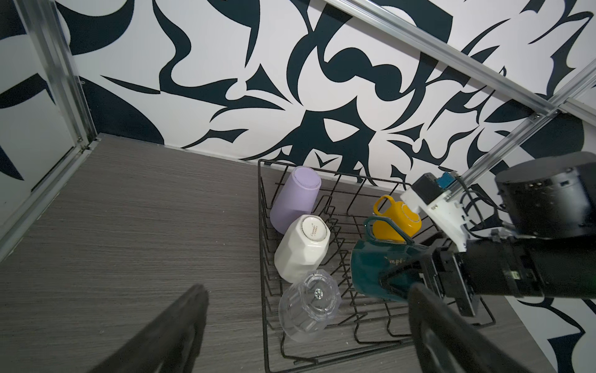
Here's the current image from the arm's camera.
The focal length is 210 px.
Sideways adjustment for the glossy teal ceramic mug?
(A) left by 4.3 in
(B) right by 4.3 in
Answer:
B
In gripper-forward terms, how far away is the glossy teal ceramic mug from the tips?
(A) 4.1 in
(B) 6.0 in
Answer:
B
